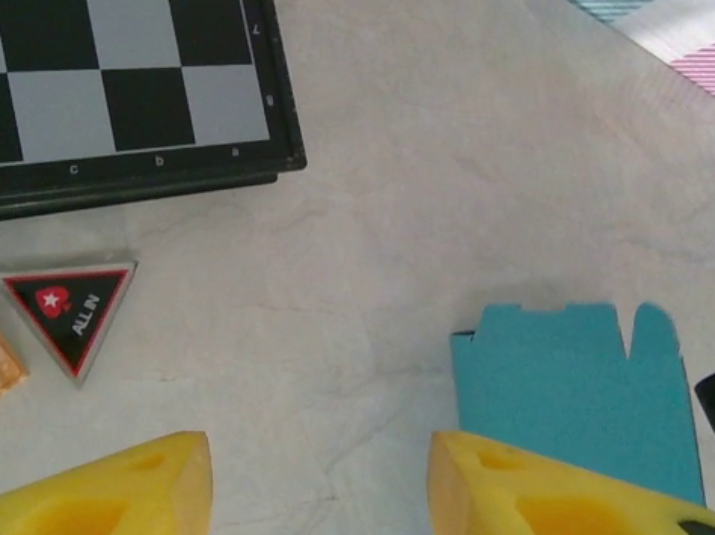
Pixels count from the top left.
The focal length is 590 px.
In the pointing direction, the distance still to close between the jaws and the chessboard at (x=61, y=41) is 21cm.
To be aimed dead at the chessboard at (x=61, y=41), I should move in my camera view up.
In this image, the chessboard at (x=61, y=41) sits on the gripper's left.
